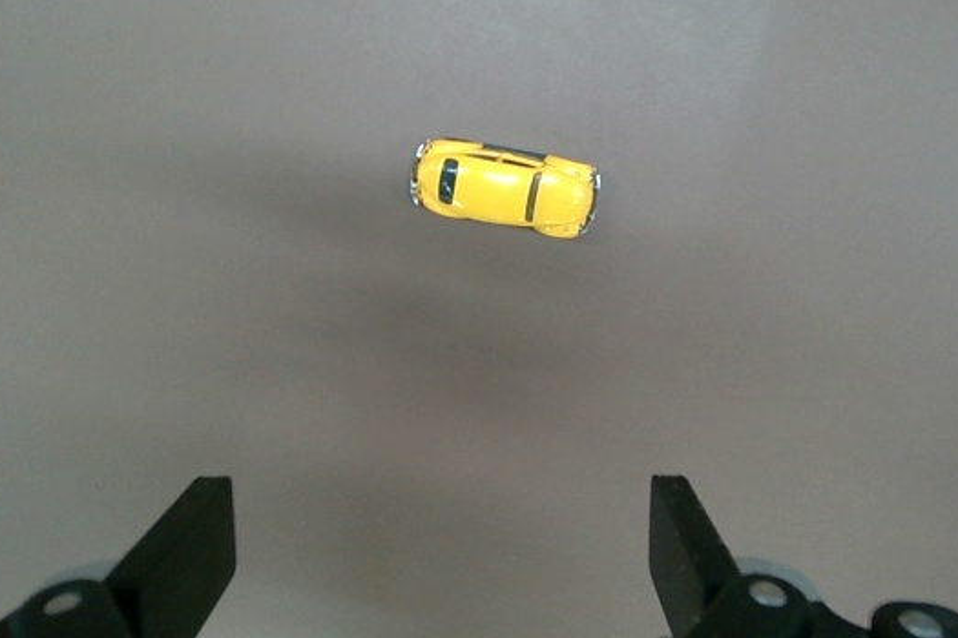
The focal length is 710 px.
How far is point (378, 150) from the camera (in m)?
0.425
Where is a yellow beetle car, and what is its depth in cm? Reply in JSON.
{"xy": [460, 179], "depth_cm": 39.7}
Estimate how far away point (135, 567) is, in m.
0.115
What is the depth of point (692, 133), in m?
0.421
